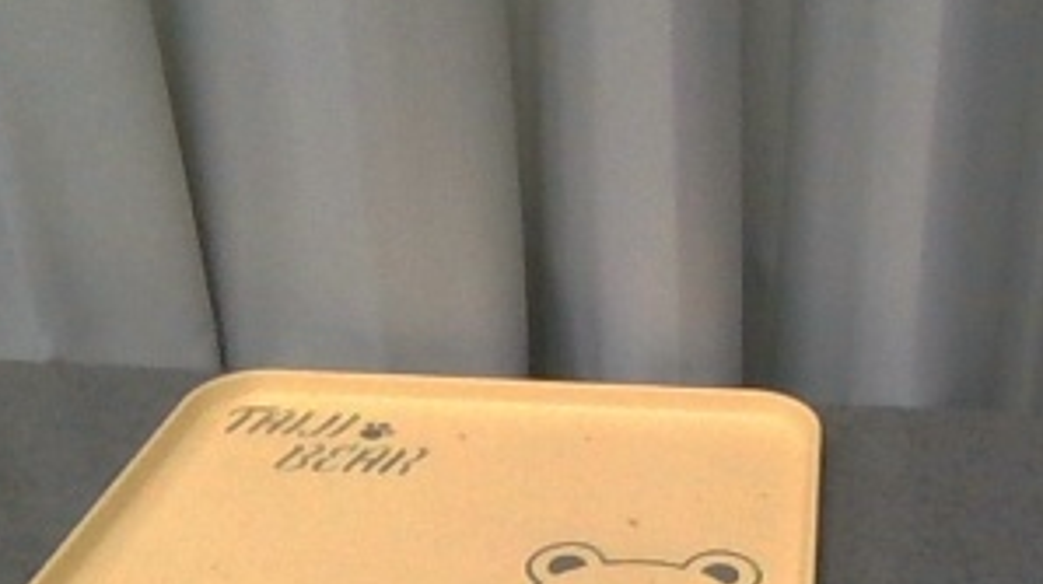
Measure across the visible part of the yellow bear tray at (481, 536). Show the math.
True size ~ 31.6 cm
Opposite edges: (82, 521), (813, 554)
Size in pixels = sqrt((813 - 82)**2 + (554 - 521)**2) = 732 px
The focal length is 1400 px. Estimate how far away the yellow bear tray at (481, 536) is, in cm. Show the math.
Distance from the camera = focal length * true size / size in pixels = 1400 * 31.6 / 732 = 60.4 cm
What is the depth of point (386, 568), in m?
0.59
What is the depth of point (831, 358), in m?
0.72
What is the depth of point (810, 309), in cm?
71.3
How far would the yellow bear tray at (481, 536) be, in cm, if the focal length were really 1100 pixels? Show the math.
Distance from the camera = focal length * true size / size in pixels = 1100 * 31.6 / 732 = 47.5 cm
